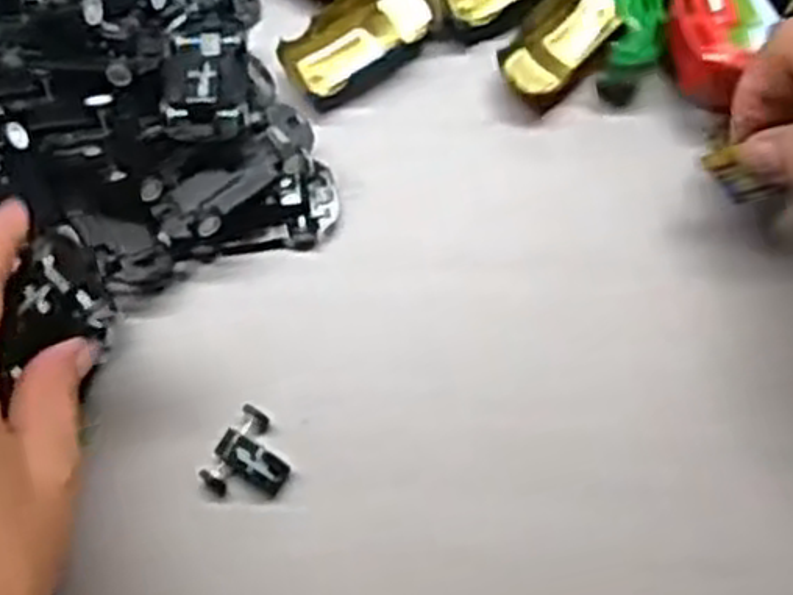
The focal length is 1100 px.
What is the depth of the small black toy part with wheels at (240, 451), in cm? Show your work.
Edge pixels: (269, 415), (216, 498)
True span ≈ 3.5 cm
Apparent span = √((269 − 216)² + (498 − 415)²) = 98 px
Distance = focal length × true span / apparent span = 1100 × 3.5 / 98 = 39.3 cm
